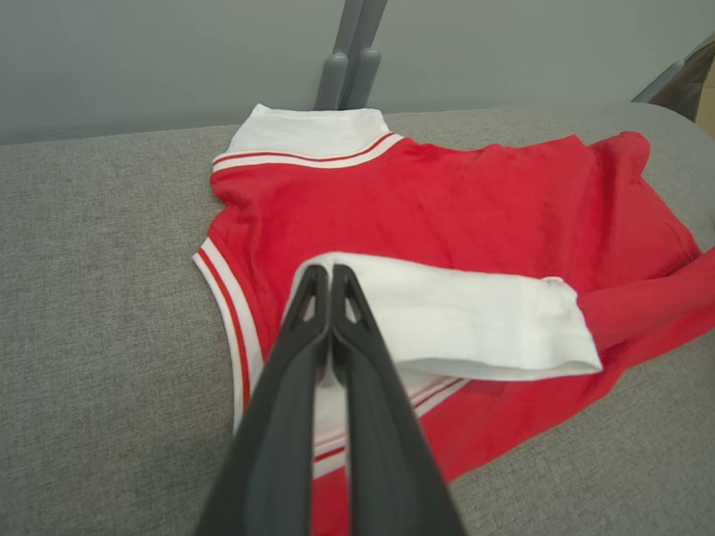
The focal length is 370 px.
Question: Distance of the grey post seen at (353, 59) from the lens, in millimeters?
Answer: roughly 473 mm

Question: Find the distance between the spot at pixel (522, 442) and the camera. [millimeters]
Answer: roughly 193 mm

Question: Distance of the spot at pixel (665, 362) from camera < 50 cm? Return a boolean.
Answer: true

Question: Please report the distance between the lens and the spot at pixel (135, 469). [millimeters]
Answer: roughly 137 mm

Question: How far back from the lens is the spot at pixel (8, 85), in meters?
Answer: roughly 0.316 m

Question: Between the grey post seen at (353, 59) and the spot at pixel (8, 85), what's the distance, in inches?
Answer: roughly 15.5 in

